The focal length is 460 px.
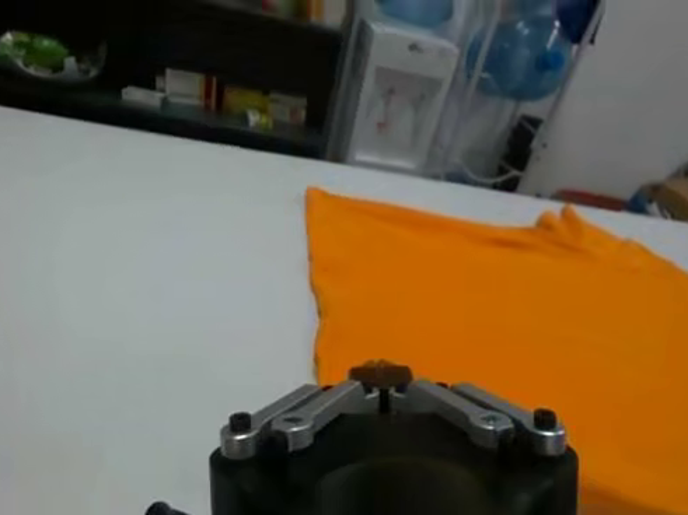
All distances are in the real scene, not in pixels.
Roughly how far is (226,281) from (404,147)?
1.380m

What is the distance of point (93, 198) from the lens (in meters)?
0.460

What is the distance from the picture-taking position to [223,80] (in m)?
1.792

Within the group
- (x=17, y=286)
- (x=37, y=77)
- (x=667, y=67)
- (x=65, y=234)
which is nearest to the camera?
(x=17, y=286)

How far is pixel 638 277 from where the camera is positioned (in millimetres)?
561

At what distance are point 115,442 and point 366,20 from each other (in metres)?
1.562

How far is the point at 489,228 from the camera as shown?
575 millimetres

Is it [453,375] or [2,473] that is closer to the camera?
[2,473]

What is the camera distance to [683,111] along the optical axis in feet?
6.811

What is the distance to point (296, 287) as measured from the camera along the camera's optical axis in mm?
413

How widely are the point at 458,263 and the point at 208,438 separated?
31.8 centimetres

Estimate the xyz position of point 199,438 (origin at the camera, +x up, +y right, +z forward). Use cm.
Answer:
(-10.9, -8.7, 27.7)

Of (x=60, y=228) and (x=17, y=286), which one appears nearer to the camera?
(x=17, y=286)

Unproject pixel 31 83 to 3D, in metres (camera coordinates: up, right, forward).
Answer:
(0.567, -1.018, 1.511)

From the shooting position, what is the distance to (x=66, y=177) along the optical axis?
0.480m

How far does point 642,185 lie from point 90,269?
102.04 inches

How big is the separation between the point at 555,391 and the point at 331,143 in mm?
1595

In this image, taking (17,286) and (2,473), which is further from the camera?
(17,286)

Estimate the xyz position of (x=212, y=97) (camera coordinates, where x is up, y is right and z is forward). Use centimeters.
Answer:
(60.0, -49.4, 173.6)

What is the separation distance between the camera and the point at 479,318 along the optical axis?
42.6 centimetres

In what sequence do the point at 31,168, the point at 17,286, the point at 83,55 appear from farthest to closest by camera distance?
the point at 83,55 → the point at 31,168 → the point at 17,286

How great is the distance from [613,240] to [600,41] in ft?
5.504

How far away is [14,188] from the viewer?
446 millimetres
